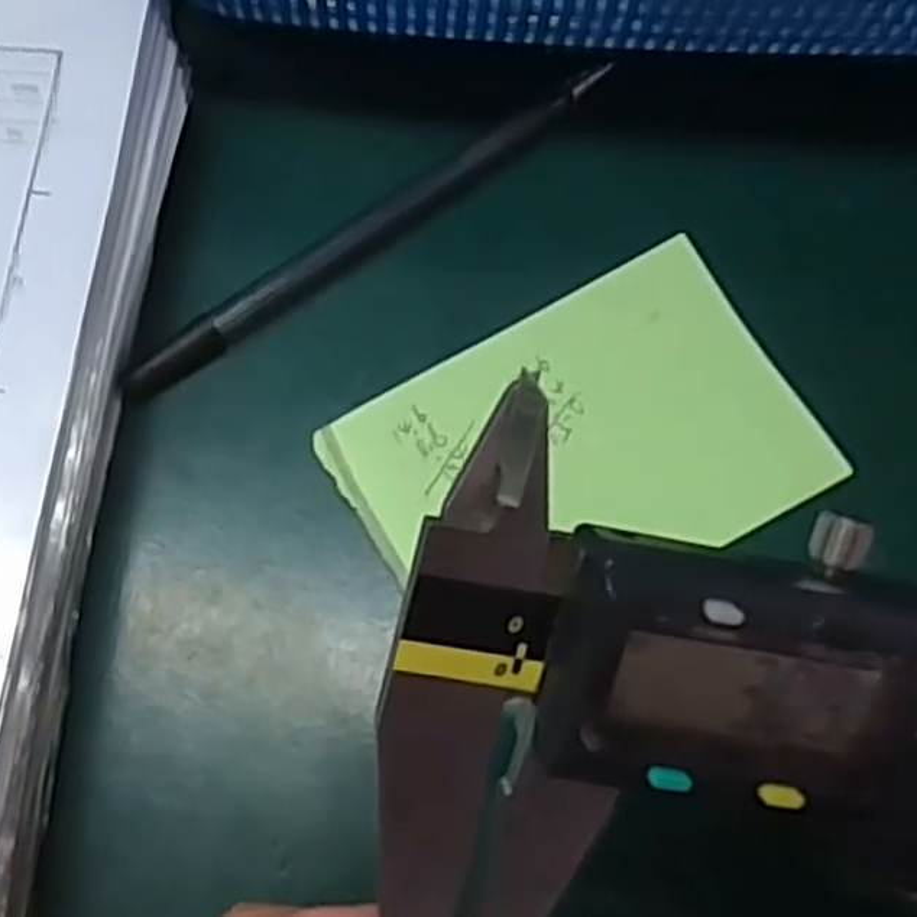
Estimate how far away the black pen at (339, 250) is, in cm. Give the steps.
Opposite edges: (121, 390), (612, 67)
True span across the line of sight: about 14.1 cm
Span in pixels = sqrt((612 - 121)^2 + (390 - 67)^2) = 588 px
Focal length: about 1020 px
Distance from the camera = focal length * true span / span in pixels = 1020 * 14.1 / 588 = 24.5 cm
